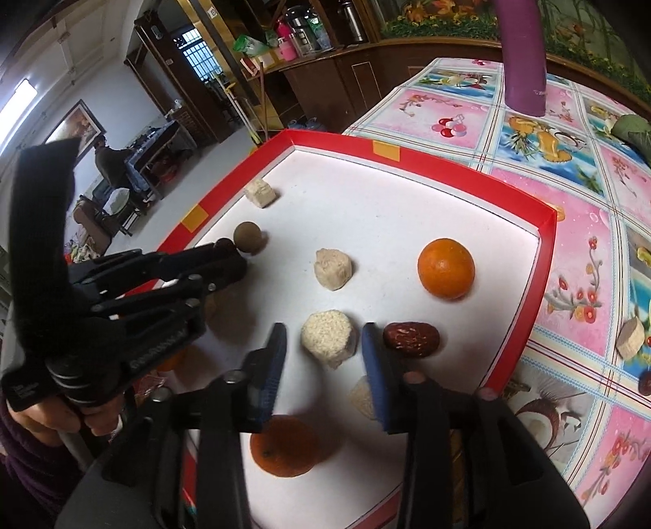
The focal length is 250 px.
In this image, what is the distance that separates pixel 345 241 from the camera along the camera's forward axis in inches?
6.56

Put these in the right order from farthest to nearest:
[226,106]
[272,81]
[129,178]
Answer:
1. [226,106]
2. [129,178]
3. [272,81]

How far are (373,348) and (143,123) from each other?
203.80 inches

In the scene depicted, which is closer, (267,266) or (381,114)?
(267,266)

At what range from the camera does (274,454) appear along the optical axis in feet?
0.268

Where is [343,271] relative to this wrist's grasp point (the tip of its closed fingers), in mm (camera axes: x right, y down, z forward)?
(11, -35, 12)

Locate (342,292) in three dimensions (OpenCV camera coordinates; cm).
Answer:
(1.2, 1.4, 14.7)

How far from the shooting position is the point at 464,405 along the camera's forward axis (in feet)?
0.210

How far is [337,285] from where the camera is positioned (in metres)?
0.146

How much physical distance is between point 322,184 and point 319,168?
0.025 metres

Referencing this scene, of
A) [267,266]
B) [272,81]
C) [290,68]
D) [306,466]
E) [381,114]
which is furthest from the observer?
[272,81]

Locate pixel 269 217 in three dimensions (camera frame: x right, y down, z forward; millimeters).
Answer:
(-45, -43, 207)

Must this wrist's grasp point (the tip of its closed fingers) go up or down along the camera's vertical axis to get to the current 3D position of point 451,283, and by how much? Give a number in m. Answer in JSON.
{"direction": "up", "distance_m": 0.029}

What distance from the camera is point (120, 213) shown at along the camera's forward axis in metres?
2.561

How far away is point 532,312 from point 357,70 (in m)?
1.405

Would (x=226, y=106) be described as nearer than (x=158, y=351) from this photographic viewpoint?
No

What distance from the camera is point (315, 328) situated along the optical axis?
0.396 feet

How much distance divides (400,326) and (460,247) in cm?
5.0

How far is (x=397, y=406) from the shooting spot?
0.067 metres

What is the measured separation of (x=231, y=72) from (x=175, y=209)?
5.076 feet

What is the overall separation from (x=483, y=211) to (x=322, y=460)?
181 millimetres

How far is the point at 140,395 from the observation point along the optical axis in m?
0.122

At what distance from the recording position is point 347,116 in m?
1.274

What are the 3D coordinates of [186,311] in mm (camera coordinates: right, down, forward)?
(-63, 20, 103)

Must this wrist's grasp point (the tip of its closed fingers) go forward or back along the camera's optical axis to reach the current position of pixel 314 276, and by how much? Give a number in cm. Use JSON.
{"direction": "forward", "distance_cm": 3.0}

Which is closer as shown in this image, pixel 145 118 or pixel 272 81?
pixel 272 81

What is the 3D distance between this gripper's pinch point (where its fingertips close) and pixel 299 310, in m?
0.028
